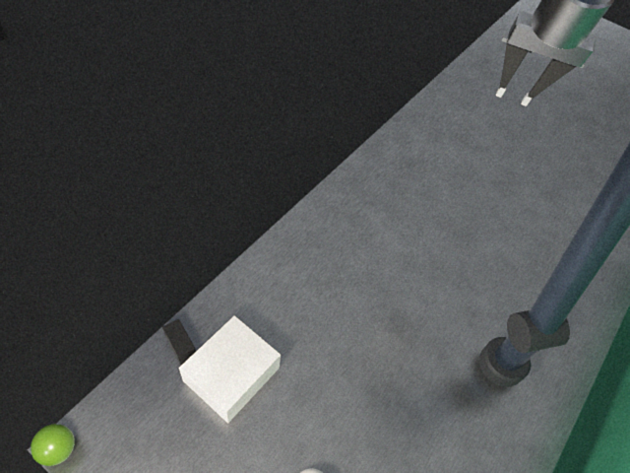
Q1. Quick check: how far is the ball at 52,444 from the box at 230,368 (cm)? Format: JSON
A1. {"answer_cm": 26.6}

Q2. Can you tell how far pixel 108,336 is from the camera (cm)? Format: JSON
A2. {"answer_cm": 183.2}

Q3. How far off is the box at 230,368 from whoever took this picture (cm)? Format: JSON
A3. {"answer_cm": 82.1}

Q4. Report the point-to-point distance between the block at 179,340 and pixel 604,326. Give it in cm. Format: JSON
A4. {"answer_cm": 79.0}

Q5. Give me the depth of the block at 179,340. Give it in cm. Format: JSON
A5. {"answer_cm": 86.5}

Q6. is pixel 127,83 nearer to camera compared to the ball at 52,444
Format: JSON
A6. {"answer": false}

